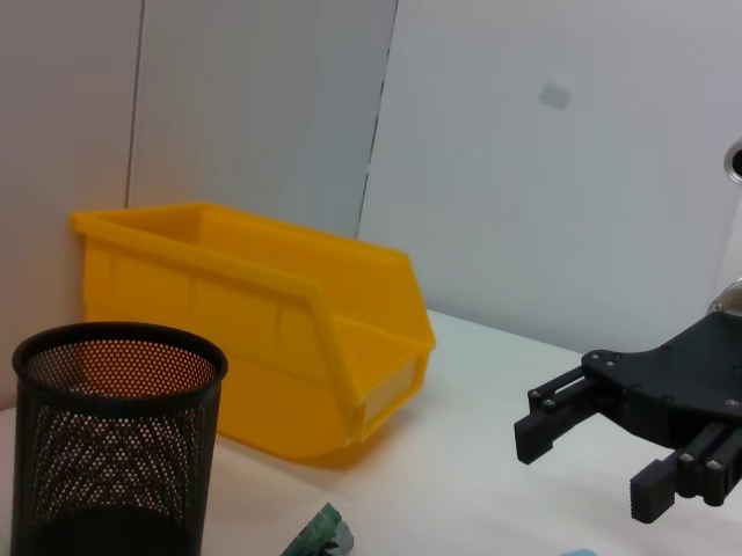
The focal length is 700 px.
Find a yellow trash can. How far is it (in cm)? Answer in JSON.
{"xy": [268, 336], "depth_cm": 41.3}
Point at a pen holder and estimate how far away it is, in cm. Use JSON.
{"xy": [110, 440], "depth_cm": 26.1}
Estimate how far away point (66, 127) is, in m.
0.439
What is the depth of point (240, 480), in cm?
41.0
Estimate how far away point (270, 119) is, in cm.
64.2
